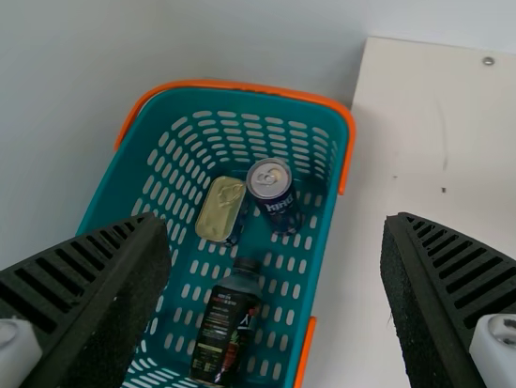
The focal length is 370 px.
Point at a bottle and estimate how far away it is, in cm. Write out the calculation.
Pixel: (228, 326)
Edge pixels: (210, 384), (249, 259)
Span in the image = sqrt((249 - 210)**2 + (384 - 259)**2) = 131 px
Real span ~ 15.9 cm
Depth = focal length * real span / span in the image = 370 * 15.9 / 131 = 44.9 cm
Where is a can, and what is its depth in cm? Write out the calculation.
Pixel: (269, 183)
Edge pixels: (255, 201), (294, 192)
Span in the image = sqrt((294 - 255)**2 + (201 - 192)**2) = 40 px
Real span ~ 4.8 cm
Depth = focal length * real span / span in the image = 370 * 4.8 / 40 = 44.4 cm
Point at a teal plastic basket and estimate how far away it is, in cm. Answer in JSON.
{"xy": [190, 133], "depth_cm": 52.3}
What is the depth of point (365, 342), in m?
0.372
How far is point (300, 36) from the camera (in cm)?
55.8
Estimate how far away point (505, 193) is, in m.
0.420
